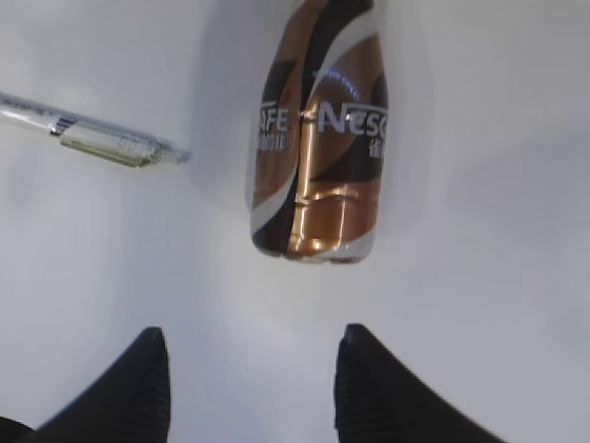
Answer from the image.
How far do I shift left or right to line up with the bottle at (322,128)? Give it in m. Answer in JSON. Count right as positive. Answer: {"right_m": 0.032}
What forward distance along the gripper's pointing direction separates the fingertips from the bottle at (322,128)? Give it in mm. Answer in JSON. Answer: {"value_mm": 111}
